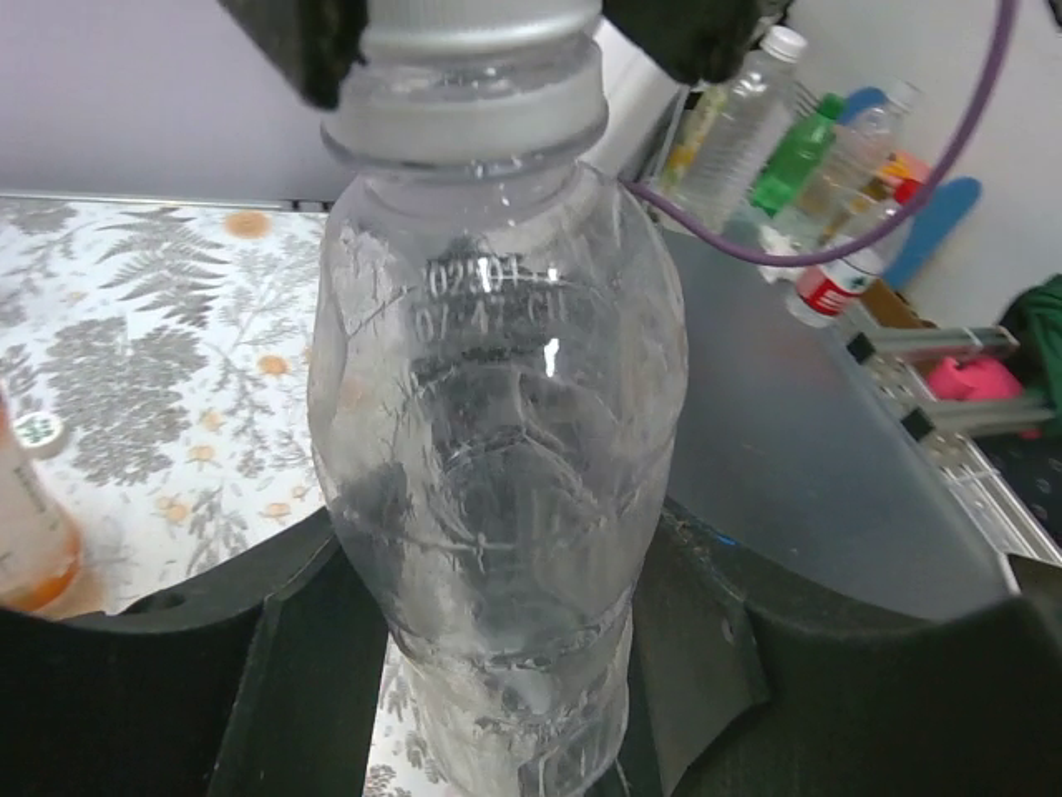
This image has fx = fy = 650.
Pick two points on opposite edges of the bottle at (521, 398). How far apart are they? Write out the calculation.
Real size ≈ 5.4 cm
Endpoints: (309, 398), (682, 398)
Apparent size = 682 - 309 = 373 px
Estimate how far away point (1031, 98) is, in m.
0.992
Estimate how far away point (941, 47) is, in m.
0.945
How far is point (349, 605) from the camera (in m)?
0.104
